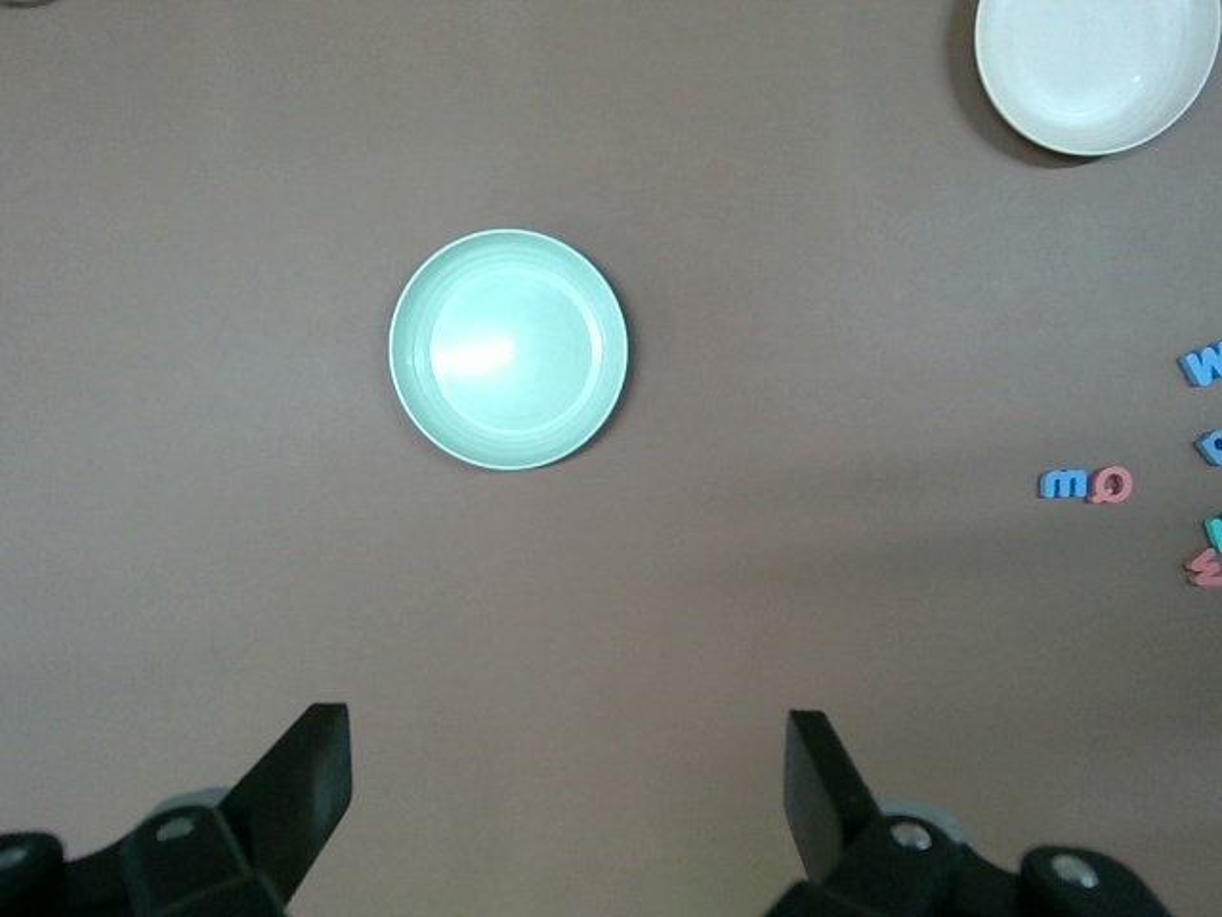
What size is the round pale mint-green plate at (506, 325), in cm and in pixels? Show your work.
Actual span ≈ 19.8 cm
Edges: (508, 230), (508, 469)
Span in pixels = 469 − 230 = 239 px
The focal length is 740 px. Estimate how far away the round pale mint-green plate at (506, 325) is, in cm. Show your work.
Distance = focal length × actual span / span in pixels = 740 × 19.8 / 239 = 61.3 cm
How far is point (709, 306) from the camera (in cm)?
63.9
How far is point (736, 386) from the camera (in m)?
0.645
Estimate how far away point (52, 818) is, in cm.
67.7
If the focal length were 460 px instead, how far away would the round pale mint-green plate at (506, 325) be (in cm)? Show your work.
Distance = focal length × actual span / span in pixels = 460 × 19.8 / 239 = 38.1 cm
